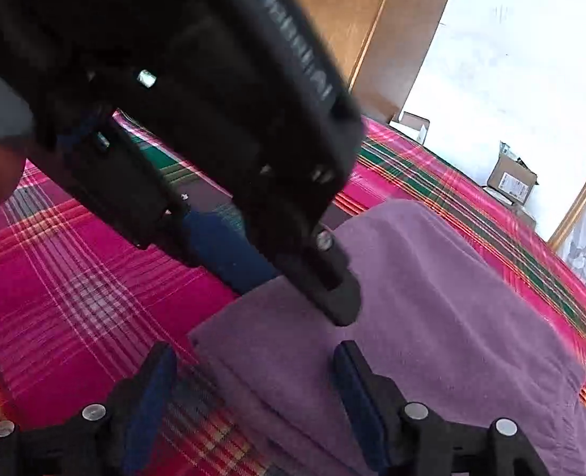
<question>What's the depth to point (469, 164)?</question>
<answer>136.6 cm</answer>
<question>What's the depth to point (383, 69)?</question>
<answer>115.9 cm</answer>
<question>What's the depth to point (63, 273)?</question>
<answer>12.7 cm</answer>
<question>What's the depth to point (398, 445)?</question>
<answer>6.5 cm</answer>
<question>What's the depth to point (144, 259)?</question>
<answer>15.4 cm</answer>
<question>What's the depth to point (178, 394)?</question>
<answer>10.7 cm</answer>
